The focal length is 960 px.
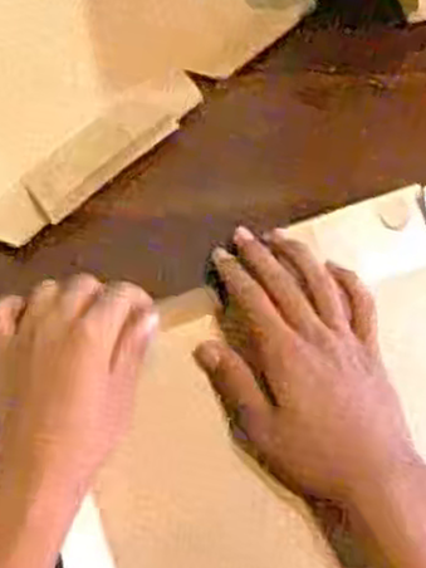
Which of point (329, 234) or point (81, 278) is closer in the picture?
point (81, 278)

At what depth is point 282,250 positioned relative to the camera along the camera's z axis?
1.966 ft

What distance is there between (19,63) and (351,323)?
11.66 inches

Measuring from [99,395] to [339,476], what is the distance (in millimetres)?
142

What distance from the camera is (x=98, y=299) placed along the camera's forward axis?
53.2cm

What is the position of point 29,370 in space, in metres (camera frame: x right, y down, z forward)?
(-0.095, 0.044, 0.501)

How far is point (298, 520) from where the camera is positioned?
54.9cm

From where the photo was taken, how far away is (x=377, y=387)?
1.787 ft

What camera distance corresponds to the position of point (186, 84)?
64.1 centimetres

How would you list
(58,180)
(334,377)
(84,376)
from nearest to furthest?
(84,376) < (334,377) < (58,180)

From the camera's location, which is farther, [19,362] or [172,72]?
[172,72]

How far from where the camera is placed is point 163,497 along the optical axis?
1.836 ft

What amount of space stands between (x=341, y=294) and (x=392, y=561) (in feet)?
0.497

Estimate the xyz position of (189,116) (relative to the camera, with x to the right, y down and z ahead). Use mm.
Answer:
(-16, -113, 643)

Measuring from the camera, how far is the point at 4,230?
0.609 m

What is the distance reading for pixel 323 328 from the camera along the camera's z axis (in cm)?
56.4

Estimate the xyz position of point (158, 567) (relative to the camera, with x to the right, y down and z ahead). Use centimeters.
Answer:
(-3.0, 15.6, 54.5)

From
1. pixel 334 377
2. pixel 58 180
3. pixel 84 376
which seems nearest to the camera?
pixel 84 376

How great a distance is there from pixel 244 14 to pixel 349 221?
0.174m

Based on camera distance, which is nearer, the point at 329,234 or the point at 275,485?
the point at 275,485

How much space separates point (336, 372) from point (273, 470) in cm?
6.7

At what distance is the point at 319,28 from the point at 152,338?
0.261 meters

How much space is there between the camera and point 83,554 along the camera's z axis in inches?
21.26
